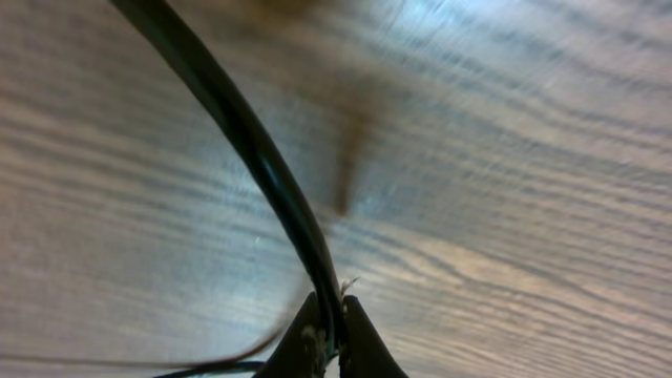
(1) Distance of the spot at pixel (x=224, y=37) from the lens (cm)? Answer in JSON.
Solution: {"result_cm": 7.7}
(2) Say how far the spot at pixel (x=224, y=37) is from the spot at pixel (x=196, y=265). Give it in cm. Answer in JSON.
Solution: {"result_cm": 7.9}
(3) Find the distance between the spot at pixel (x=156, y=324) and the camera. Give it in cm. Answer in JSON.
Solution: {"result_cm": 14.3}
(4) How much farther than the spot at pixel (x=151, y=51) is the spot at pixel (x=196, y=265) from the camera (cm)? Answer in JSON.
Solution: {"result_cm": 4.2}
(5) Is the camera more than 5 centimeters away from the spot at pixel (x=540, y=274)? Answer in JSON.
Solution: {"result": true}
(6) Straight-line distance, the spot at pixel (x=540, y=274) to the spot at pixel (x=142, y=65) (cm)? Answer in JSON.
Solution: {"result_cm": 14.1}
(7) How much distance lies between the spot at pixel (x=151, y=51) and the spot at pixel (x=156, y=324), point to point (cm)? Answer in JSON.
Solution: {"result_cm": 11.4}
